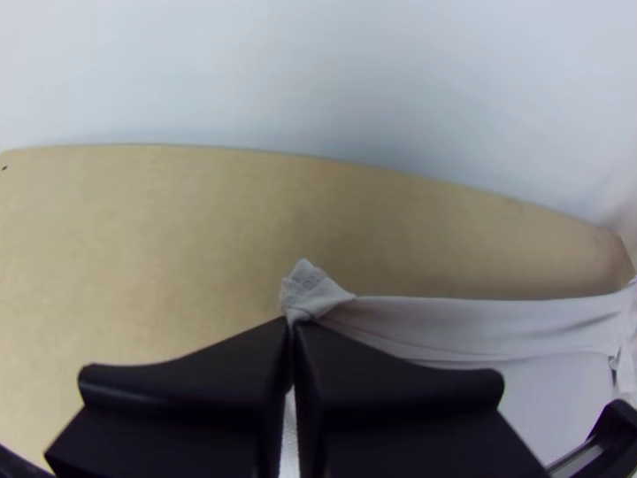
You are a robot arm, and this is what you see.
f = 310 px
### i need the depth for the surface at 456,266
I need it in millimeters.
roughly 236mm

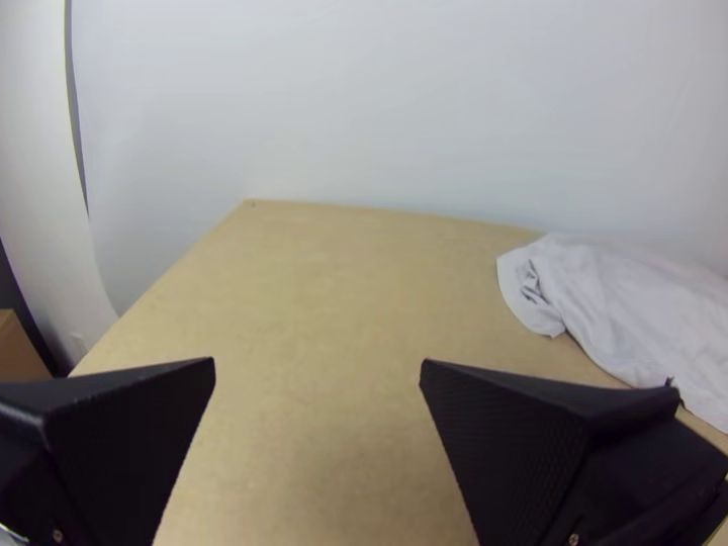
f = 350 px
### i need the depth for the surface at 436,368
I need it in millimeters.
roughly 104mm

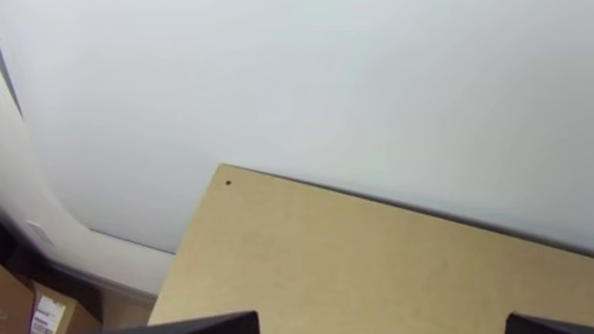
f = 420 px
### i need the depth for the surface at 413,305
I need it in millimeters.
roughly 431mm

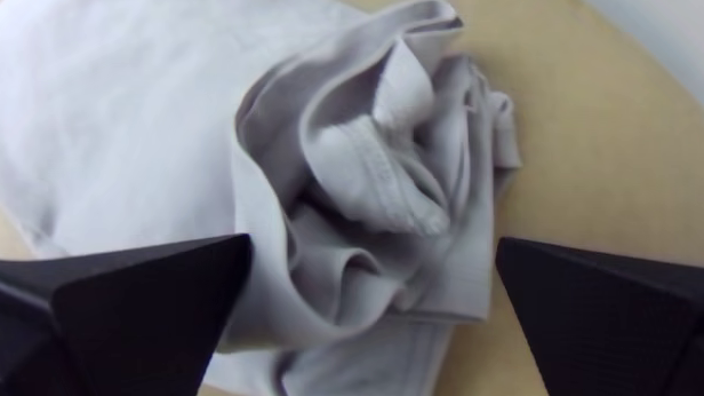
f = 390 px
### i need the depth for the t-shirt at 138,104
I need it in millimeters.
roughly 166mm

